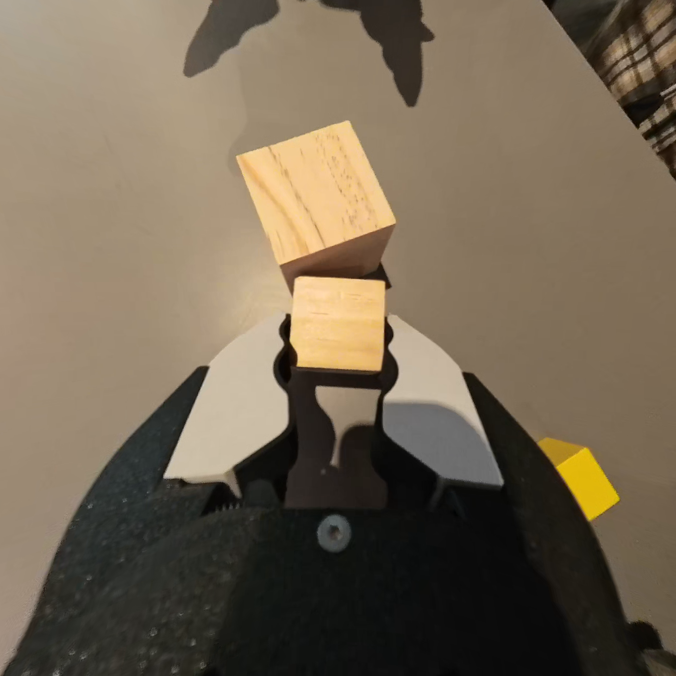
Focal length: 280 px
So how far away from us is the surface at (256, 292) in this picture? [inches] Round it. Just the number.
6
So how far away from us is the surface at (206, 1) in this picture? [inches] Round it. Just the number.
7
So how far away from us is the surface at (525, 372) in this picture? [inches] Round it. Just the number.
6
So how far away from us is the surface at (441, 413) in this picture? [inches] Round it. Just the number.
3
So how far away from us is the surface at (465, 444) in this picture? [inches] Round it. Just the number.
3
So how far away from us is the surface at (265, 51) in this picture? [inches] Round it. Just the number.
7
